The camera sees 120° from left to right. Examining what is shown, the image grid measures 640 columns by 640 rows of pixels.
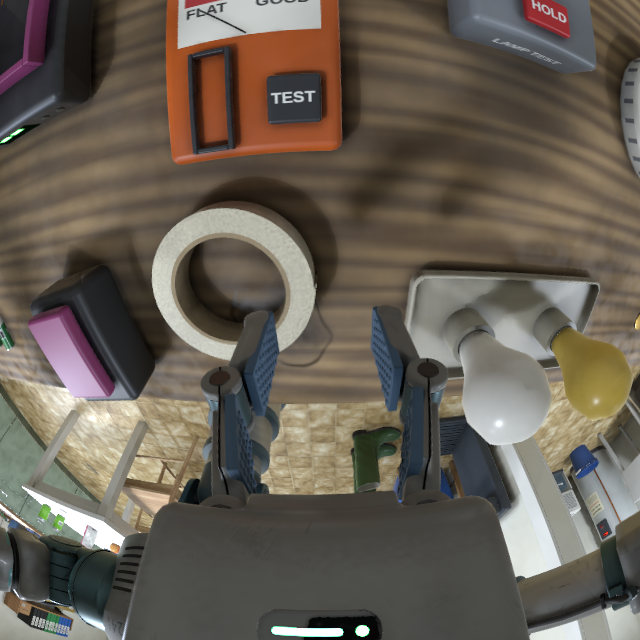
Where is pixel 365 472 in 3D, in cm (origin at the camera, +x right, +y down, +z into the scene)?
(23.5, 78.6, 143.1)

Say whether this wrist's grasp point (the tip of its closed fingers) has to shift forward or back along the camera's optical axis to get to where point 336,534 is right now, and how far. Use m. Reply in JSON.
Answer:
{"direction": "back", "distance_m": 0.091}

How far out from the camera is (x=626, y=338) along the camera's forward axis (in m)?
0.248

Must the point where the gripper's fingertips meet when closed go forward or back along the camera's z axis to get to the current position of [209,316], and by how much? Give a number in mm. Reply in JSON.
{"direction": "forward", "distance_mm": 88}

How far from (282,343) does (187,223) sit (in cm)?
10.3

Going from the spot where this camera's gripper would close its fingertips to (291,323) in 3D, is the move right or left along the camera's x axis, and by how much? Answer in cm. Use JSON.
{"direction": "left", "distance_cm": 2.1}

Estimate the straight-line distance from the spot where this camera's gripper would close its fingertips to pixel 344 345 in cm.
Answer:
11.1

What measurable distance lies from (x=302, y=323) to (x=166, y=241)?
10.5cm

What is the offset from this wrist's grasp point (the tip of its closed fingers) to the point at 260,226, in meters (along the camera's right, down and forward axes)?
(-0.036, -0.066, 0.033)

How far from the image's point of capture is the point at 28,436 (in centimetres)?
182.1

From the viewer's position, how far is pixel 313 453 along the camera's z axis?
181.4cm

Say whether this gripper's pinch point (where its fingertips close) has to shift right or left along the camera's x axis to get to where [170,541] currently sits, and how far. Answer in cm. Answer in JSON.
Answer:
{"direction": "left", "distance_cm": 3.0}

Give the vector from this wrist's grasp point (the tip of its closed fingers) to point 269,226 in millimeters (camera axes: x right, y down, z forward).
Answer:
(-31, -66, 33)

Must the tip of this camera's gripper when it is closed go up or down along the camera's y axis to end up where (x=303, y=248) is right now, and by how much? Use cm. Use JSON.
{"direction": "up", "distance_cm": 5.6}

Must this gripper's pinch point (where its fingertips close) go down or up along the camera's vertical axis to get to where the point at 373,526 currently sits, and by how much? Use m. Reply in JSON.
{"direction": "down", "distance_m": 0.025}

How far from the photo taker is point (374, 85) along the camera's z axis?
14.5 centimetres

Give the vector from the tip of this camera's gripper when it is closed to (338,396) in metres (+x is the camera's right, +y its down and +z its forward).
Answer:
(0.015, 0.059, 0.140)

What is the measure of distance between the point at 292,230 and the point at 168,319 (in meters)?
0.109

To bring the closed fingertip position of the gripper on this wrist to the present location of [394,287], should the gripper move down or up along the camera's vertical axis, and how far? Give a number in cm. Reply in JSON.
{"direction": "up", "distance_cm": 3.6}

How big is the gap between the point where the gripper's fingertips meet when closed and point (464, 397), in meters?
0.099
